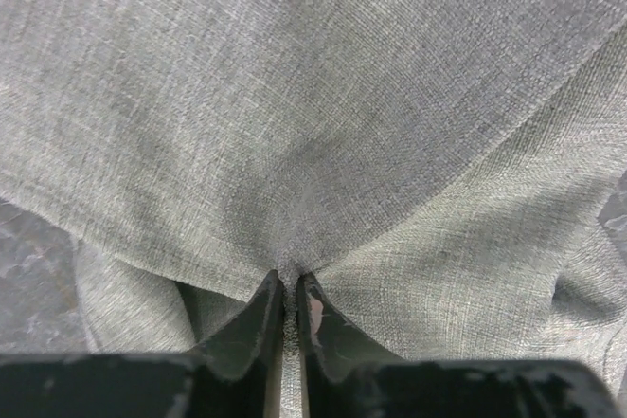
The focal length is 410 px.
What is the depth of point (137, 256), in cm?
15.0
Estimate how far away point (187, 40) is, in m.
0.125
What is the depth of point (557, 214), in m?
0.135
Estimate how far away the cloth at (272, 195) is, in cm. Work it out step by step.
Physical size ~ 20.4 cm
Edges: (0, 195), (607, 195)
Apparent size = 607 - 0 = 607 px
Distance from the camera = focal length * physical size / apparent size = 410 * 20.4 / 607 = 13.8 cm
